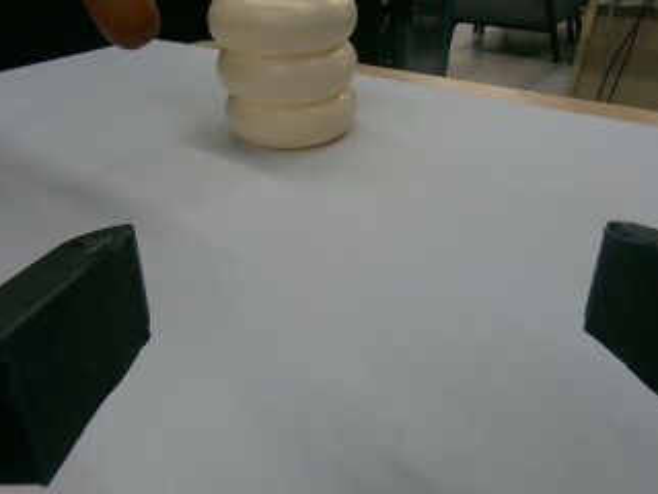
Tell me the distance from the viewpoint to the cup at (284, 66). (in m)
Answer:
The camera is 0.294 m from the cup at (284, 66).
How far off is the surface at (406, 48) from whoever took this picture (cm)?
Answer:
159.6 cm.
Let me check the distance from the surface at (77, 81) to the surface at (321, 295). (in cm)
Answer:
Roughly 45.7 cm in a straight line.
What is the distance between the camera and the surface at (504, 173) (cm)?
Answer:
Depth: 28.9 cm.
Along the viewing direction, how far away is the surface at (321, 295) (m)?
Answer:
0.204 m, roughly.
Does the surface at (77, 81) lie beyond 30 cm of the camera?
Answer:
yes
